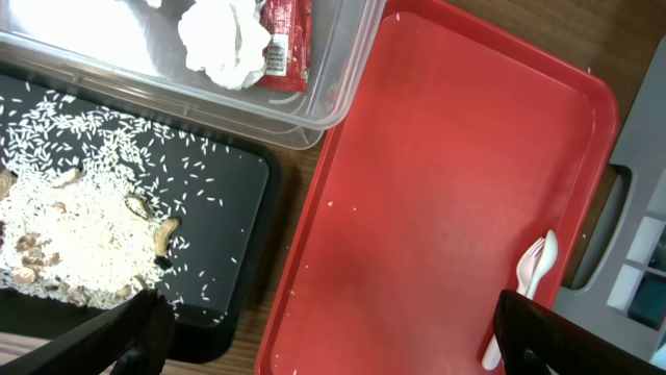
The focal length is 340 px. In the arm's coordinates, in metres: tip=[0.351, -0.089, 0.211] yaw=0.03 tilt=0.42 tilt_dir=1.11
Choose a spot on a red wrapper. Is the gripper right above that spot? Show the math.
Red wrapper: pixel (283, 69)
Spot straight below the gripper: (282, 204)
Error right in the image ≈ 0.001 m
Error up in the image ≈ 0.117 m
Image right, in the arm's axes = (cos(yaw), sin(yaw)) = (cos(0.03), sin(0.03)) = (1.000, 0.030)
Image up, in the arm's axes = (-sin(yaw), cos(yaw)) = (-0.030, 1.000)
Move = error right × image right + error up × image up = 0.001 × (1.000, 0.030) + 0.117 × (-0.030, 1.000) = (-0.003, 0.117) m
New position = tip + move = (0.351, -0.089) + (-0.003, 0.117) = (0.348, 0.028) m
Distance to move = √((-0.003)² + 0.117²) = 0.117 m
Lined up (within 0.02 m)? 0.117 ≥ 0.02, so no
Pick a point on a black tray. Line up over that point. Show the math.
Black tray: pixel (225, 230)
Spot straight below the gripper: (282, 204)
Error right in the image ≈ -0.051 m
Error up in the image ≈ -0.022 m
Image right, in the arm's axes = (cos(yaw), sin(yaw)) = (cos(0.03), sin(0.03)) = (1.000, 0.030)
Image up, in the arm's axes = (-sin(yaw), cos(yaw)) = (-0.030, 1.000)
Move = error right × image right + error up × image up = -0.051 × (1.000, 0.030) + (-0.022) × (-0.030, 1.000) = (-0.050, -0.024) m
New position = tip + move = (0.351, -0.089) + (-0.050, -0.024) = (0.301, -0.113) m
Distance to move = √((-0.050)² + (-0.024)²) = 0.055 m
Lined up before the move (within 0.02 m)? 0.055 ≥ 0.02, so no
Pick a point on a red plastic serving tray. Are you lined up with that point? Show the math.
Red plastic serving tray: pixel (468, 149)
Spot straight below the gripper: (282, 204)
Error right in the image ≈ 0.189 m
Error up in the image ≈ 0.052 m
Image right, in the arm's axes = (cos(yaw), sin(yaw)) = (cos(0.03), sin(0.03)) = (1.000, 0.030)
Image up, in the arm's axes = (-sin(yaw), cos(yaw)) = (-0.030, 1.000)
Move = error right × image right + error up × image up = 0.189 × (1.000, 0.030) + 0.052 × (-0.030, 1.000) = (0.187, 0.058) m
New position = tip + move = (0.351, -0.089) + (0.187, 0.058) = (0.538, -0.031) m
Distance to move = √(0.187² + 0.058²) = 0.196 m
Lined up (within 0.02 m)? 0.196 ≥ 0.02, so no
